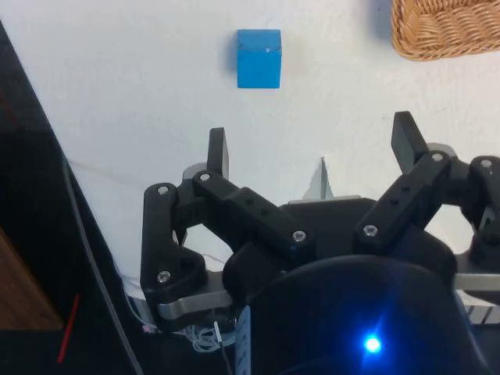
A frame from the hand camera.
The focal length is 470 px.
[request] Measuring sideways from the basket at (445,28), which edge of the frame, right or left, could a ruler reach in the shortest distance?
[reply] right
[request] With 12 o'clock as straight ahead, which is closer to the direction of the basket at (445,28) for a viewer at the camera looking where it looks: 3 o'clock or 9 o'clock?
[reply] 3 o'clock
